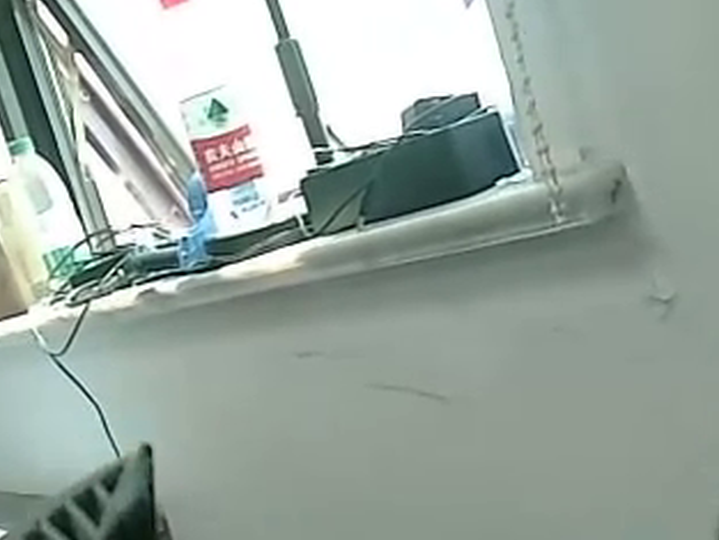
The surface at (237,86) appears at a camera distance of 37.3 inches.
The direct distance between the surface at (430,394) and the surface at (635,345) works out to 7.7 inches.
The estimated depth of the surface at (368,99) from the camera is 36.6 inches.
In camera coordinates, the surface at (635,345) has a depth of 26.5 inches.
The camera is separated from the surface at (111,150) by 57.1 inches.
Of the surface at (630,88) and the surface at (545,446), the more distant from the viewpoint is the surface at (545,446).
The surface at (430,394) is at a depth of 32.3 inches.
